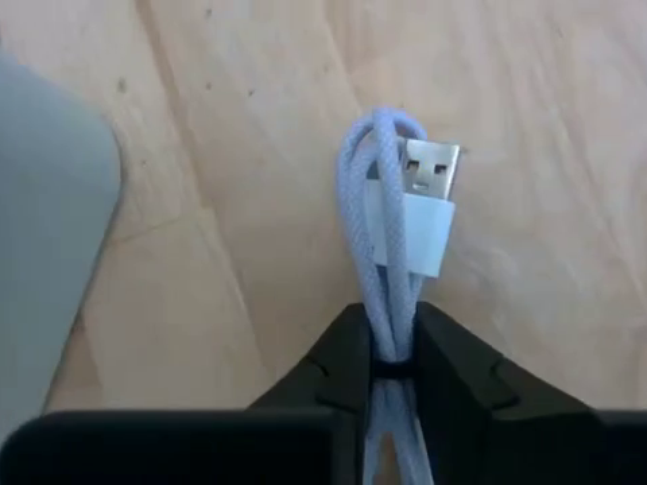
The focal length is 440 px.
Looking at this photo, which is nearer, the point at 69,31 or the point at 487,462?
the point at 487,462

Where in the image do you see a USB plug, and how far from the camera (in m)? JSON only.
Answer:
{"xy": [422, 189], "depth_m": 0.095}

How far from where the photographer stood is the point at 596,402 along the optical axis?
9.4 cm

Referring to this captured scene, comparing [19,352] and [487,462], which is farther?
[19,352]

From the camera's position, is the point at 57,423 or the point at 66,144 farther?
the point at 66,144

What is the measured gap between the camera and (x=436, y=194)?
3.72 inches

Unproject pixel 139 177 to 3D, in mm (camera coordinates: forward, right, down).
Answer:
(108, -45, -16)

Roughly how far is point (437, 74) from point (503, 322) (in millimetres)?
60

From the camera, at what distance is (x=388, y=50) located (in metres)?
0.103

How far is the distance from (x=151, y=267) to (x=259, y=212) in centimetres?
3.0

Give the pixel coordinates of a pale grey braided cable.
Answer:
(376, 231)

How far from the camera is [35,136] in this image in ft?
0.364

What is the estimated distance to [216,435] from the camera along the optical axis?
0.114ft

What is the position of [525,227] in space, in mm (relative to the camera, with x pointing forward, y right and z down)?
(98, 46, -4)

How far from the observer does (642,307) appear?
9.4cm

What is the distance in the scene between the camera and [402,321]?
9.1cm

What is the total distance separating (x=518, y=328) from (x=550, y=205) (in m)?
0.029

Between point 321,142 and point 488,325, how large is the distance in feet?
0.189

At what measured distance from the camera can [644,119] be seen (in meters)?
0.096
